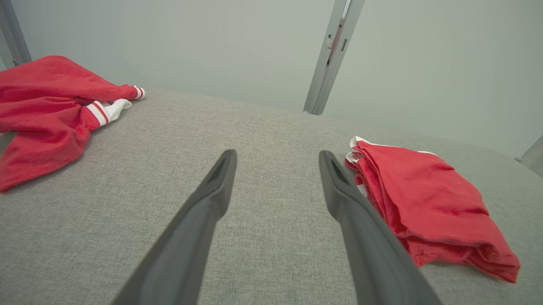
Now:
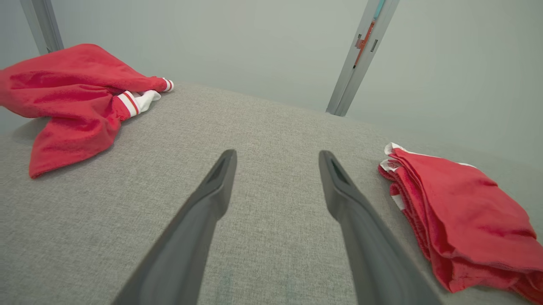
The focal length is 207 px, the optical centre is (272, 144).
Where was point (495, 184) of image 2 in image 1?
[451, 168]
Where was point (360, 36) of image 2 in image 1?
[330, 36]
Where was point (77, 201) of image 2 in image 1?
[48, 211]
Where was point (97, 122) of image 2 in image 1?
[65, 133]
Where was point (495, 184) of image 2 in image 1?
[452, 168]
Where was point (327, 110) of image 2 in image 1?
[305, 109]
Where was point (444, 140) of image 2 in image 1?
[416, 131]
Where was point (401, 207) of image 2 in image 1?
[365, 195]
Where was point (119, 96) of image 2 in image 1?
[88, 106]
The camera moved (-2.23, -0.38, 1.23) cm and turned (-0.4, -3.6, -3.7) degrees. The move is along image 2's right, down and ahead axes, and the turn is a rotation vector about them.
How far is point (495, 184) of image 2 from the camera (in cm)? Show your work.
In image 1: (452, 168)
Lens distortion: too large to triangulate
Estimated depth ≈ 24.4 cm
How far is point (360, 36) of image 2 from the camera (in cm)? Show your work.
In image 1: (330, 36)
Lens distortion: small
Corrected for the turn = (330, 36) rotated by (0.4, 3.6, 3.7) degrees = (352, 36)
Shift in x = 352 - 360 = -8 px, too small to triangulate
Estimated depth ≈ 60.2 cm
